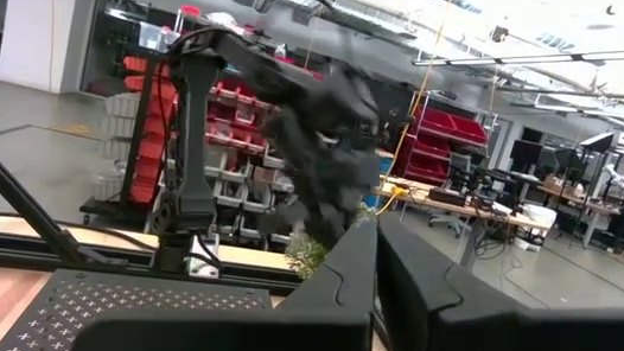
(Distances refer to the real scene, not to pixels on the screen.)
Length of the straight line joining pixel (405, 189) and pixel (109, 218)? That's roughly 1.83 m.
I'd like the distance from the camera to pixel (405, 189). Around 2.44 m.
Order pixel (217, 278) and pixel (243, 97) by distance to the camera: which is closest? It's pixel (217, 278).
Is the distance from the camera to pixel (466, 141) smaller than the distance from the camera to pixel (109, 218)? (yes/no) no
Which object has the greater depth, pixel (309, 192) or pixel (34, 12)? I think pixel (34, 12).
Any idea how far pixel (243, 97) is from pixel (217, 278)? Around 1.62 m, point to point.
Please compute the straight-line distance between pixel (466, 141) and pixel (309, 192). Approximately 4.49 m.
